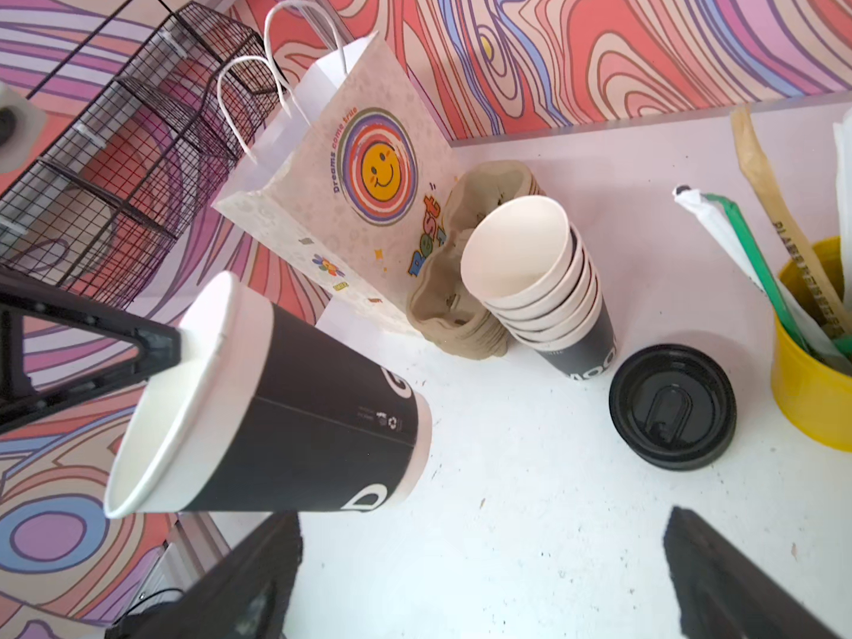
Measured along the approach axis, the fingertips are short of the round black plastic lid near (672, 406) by 7.8in.
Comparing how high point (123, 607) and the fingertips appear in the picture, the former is lower.
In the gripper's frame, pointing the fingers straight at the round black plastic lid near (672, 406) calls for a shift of 6.1in to the right and 5.1in down.
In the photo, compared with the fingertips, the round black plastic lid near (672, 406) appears higher.
